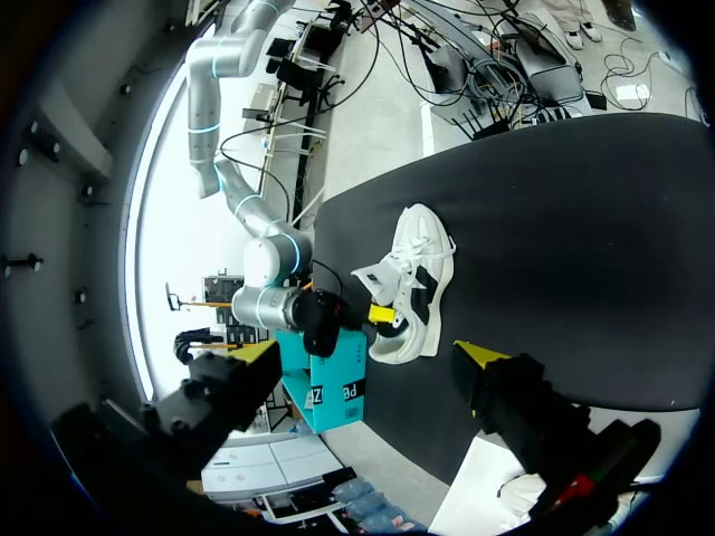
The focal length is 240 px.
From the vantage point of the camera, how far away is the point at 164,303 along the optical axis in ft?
7.67

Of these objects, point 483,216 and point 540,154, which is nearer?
point 540,154

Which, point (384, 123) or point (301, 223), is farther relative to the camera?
point (301, 223)

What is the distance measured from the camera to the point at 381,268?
1.218 feet

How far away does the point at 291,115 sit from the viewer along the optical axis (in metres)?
3.07

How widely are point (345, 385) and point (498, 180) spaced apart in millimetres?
578

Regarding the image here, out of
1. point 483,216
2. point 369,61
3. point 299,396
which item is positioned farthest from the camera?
point 369,61

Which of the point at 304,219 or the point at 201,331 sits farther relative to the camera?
the point at 304,219

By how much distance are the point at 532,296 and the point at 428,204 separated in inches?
10.27

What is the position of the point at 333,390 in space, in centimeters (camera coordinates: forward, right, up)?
(53.7, -7.6, -32.7)

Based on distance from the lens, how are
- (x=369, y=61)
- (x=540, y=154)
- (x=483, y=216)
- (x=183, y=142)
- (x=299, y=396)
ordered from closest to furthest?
(x=540, y=154) < (x=483, y=216) < (x=299, y=396) < (x=369, y=61) < (x=183, y=142)

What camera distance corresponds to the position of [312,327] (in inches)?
14.92

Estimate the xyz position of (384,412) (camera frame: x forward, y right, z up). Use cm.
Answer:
(51.8, 5.7, -38.8)

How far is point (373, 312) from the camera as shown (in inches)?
14.49

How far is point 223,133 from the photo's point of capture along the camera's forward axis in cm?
260.2

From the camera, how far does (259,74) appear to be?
8.955ft

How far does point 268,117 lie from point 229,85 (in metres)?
1.10

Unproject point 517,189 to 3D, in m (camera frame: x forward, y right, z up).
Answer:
(0.284, 0.231, 0.110)

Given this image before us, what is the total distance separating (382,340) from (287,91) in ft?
11.83

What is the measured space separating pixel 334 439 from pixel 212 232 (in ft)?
10.54

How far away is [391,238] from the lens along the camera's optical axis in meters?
0.53

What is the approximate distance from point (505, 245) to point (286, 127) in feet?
11.91

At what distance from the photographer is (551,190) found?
23.8 centimetres
